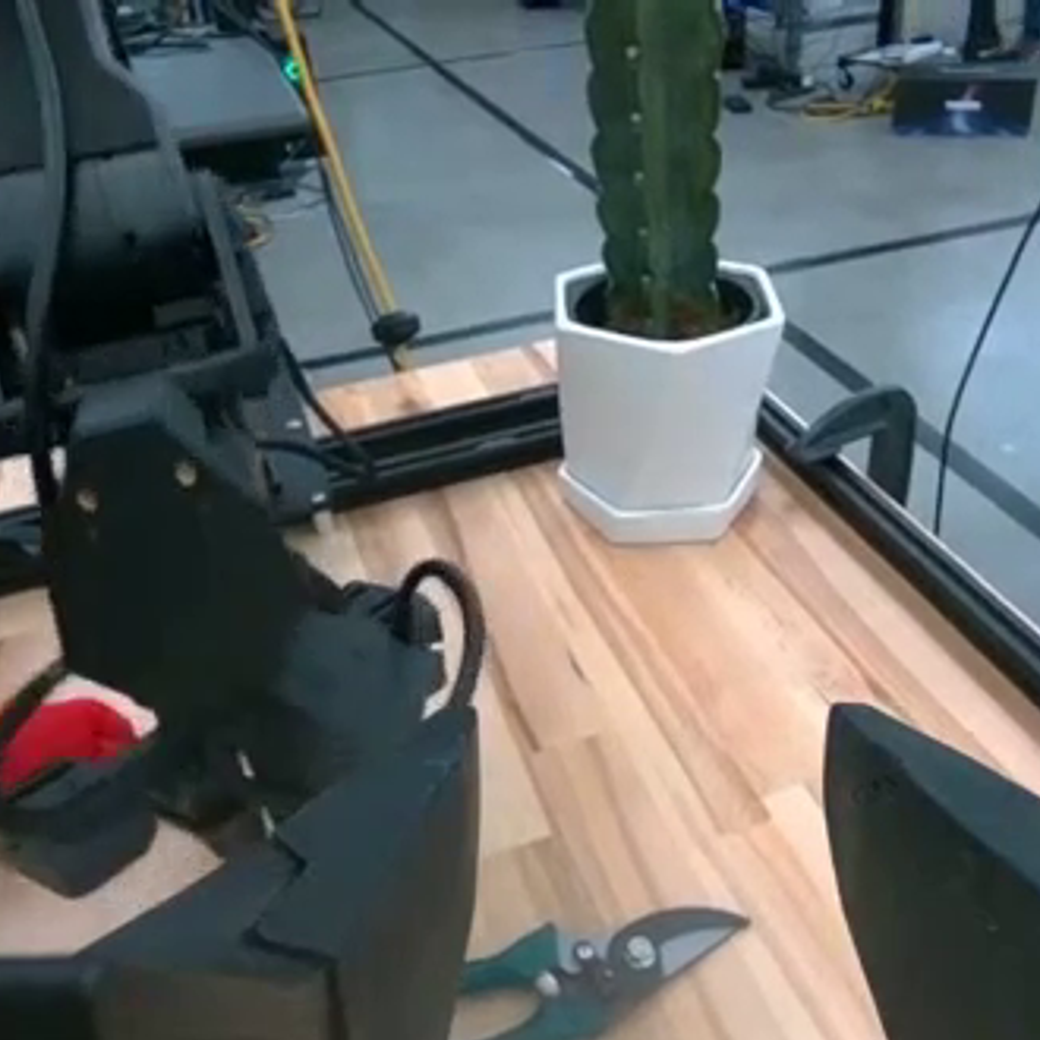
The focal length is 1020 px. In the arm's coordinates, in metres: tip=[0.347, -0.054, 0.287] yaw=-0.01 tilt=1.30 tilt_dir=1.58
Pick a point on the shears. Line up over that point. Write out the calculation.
Shears: pixel (587, 950)
Where the gripper would land: below the image
Offset right in the image ≈ -0.020 m
Offset up in the image ≈ 0.166 m
Image right, in the arm's axes = (cos(yaw), sin(yaw)) = (cos(-0.01), sin(-0.01)) = (1.000, -0.010)
Image up, in the arm's axes = (-sin(yaw), cos(yaw)) = (0.010, 1.000)
Move = offset right * image right + offset up * image up = -0.020 * (1.000, -0.010) + 0.166 * (0.010, 1.000) = (-0.018, 0.166) m
Target = tip + move = (0.347, -0.054) + (-0.018, 0.166) = (0.329, 0.112) m
Distance to move = sqrt((-0.018)^2 + 0.166^2) = 0.167 m
Lined up before moving (within 0.02 m)? 0.167 >= 0.02, so no
